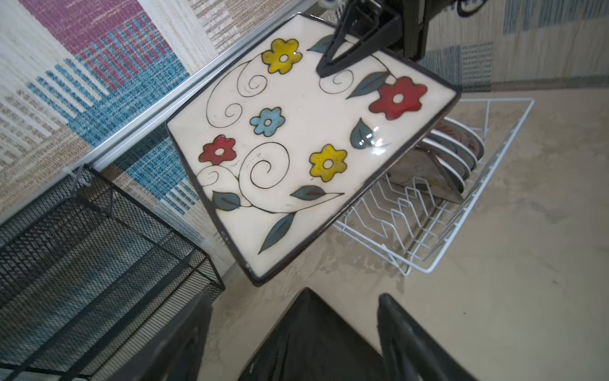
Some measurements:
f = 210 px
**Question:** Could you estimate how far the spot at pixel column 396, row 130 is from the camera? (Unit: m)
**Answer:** ~0.165m

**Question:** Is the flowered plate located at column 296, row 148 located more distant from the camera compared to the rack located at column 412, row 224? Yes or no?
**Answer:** No

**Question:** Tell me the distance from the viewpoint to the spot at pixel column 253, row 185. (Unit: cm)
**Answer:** ~18.6cm

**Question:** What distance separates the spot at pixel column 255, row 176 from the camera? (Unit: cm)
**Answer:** ~19.0cm

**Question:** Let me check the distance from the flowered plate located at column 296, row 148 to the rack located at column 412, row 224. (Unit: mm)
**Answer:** ~341mm

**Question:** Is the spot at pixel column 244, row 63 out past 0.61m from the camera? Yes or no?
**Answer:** No

